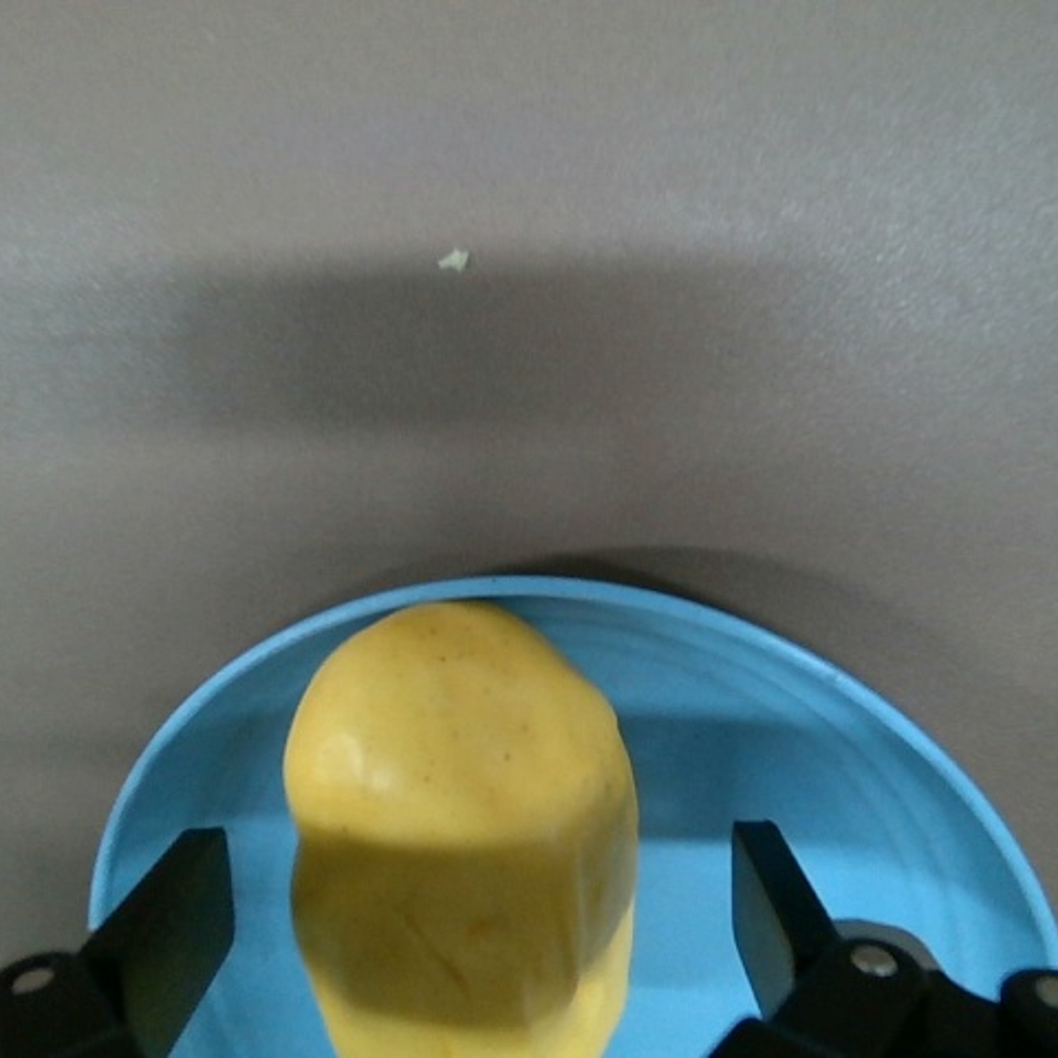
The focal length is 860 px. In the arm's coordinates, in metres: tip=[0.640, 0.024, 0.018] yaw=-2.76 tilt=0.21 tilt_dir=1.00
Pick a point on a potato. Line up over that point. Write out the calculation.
Potato: pixel (463, 816)
Where the gripper would land: (482, 842)
Gap right in the picture ≈ 0.005 m (measured parallel to the ground, though from here the point appears left of the landing spot)
Gap up in the picture ≈ 0.026 m
Picture right, in the arm's axes = (cos(yaw), sin(yaw)) = (cos(-2.76), sin(-2.76)) = (-0.928, -0.372)
Picture up, in the arm's axes = (-sin(yaw), cos(yaw)) = (0.372, -0.928)
Move = gap right × picture right + gap up × picture up = 0.005 × (-0.928, -0.372) + 0.026 × (0.372, -0.928) = (0.005, -0.026) m
New position = tip + move = (0.640, 0.024) + (0.005, -0.026) = (0.645, -0.002) m
Length of the move = √(0.005² + (-0.026)²) = 0.026 m
Lined up already (within 0.02 m)? 0.026 ≥ 0.02, so no
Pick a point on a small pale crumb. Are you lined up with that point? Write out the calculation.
Small pale crumb: pixel (455, 261)
Where the gripper would land: (482, 842)
Gap right in the picture ≈ -0.007 m
Gap up in the picture ≈ 0.108 m
Picture right, in the arm's axes = (cos(yaw), sin(yaw)) = (cos(-2.76), sin(-2.76)) = (-0.928, -0.372)
Picture up, in the arm's axes = (-sin(yaw), cos(yaw)) = (0.372, -0.928)
Move = gap right × picture right + gap up × picture up = -0.007 × (-0.928, -0.372) + 0.108 × (0.372, -0.928) = (0.047, -0.098) m
New position = tip + move = (0.640, 0.024) + (0.047, -0.098) = (0.687, -0.074) m
Length of the move = √(0.047² + (-0.098)²) = 0.109 m
Lined up (within 0.02 m)? 0.109 ≥ 0.02, so no
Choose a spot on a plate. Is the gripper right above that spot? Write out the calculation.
Plate: pixel (867, 774)
Where the gripper would land: (482, 842)
Gap right in the picture ≈ 0.072 m
Gap up in the picture ≈ 0.013 m
Picture right, in the arm's axes = (cos(yaw), sin(yaw)) = (cos(-2.76), sin(-2.76)) = (-0.928, -0.372)
Picture up, in the arm's axes = (-sin(yaw), cos(yaw)) = (0.372, -0.928)
Move = gap right × picture right + gap up × picture up = 0.072 × (-0.928, -0.372) + 0.013 × (0.372, -0.928) = (-0.062, -0.039) m
New position = tip + move = (0.640, 0.024) + (-0.062, -0.039) = (0.578, -0.015) m
Length of the move = √((-0.062)² + (-0.039)²) = 0.073 m
Lined up (within 0.02 m)? 0.073 ≥ 0.02, so no
